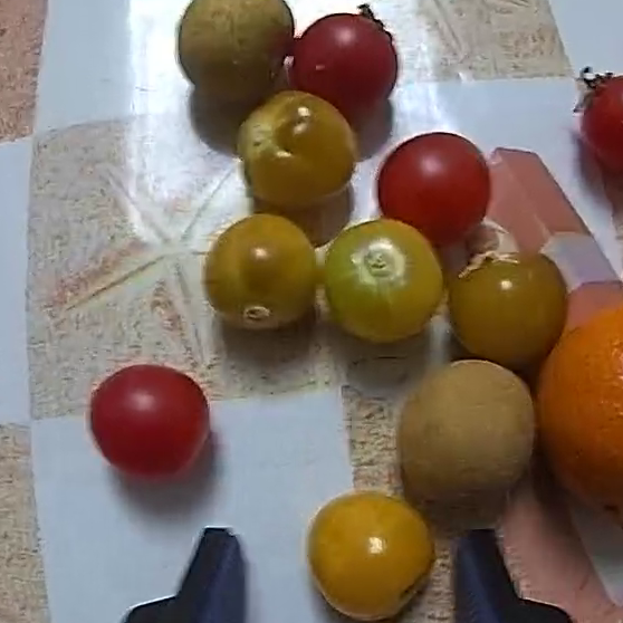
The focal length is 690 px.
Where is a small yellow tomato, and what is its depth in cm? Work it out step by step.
Position in the image: (296, 144)
Edges: (242, 162), (353, 135)
Span in pixels = √((353 - 242)² + (162 - 135)²) = 114 px
Actual span ≈ 2.2 cm
Distance = focal length × actual span / span in pixels = 690 × 2.2 / 114 = 13.3 cm
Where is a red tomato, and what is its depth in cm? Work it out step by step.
Position in the image: (147, 411)
Edges: (89, 421), (209, 421)
Span in pixels = 209 - 89 = 120 px
Actual span ≈ 2.2 cm
Distance = focal length × actual span / span in pixels = 690 × 2.2 / 120 = 12.7 cm
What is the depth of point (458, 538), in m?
0.131
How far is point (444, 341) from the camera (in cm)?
13.8
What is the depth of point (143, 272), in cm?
13.9
